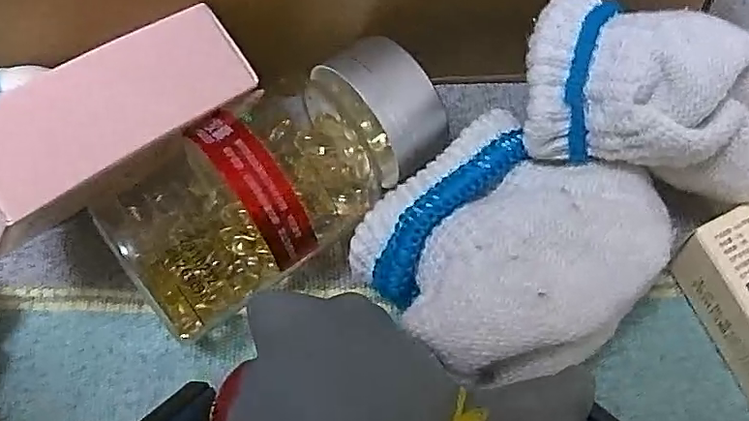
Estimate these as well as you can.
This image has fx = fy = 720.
**Question:** Can I get the width of the jar at (270, 179), in mm? Reply in plain English.
**Answer:** 43 millimeters or so.

**Question:** What is the depth value of the jar at (270, 179), in mm? Reply in plain English.
**Answer:** The depth is 169 millimeters.

**Question:** length the jar at (270, 179) please
(in mm) Reply in plain English.
**Answer:** 91 millimeters end to end.

**Question:** What's the depth of the pink carton in this frame, in mm? Reply in plain English.
**Answer:** Around 148 millimeters.

